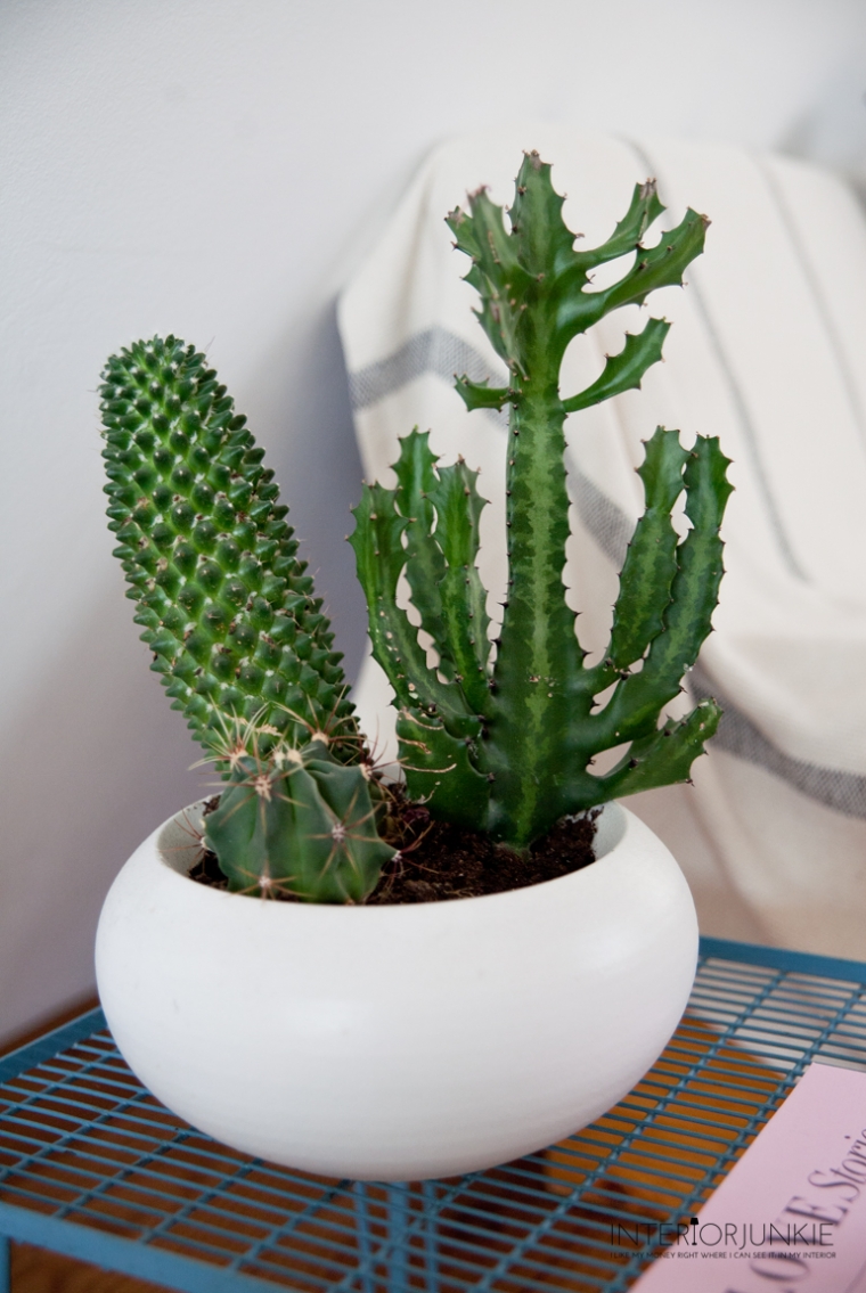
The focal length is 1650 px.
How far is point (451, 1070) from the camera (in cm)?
63.4
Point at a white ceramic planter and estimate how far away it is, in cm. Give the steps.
Position in the image: (395, 1006)
Opposite edges: (112, 1016), (685, 996)
Apparent size = √((685 − 112)² + (1016 − 996)²) = 573 px
Physical size ≈ 22.6 cm
Depth = focal length × physical size ÷ apparent size = 1650 × 22.6 ÷ 573 = 65.1 cm
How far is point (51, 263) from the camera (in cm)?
93.8
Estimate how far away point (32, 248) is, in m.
0.927
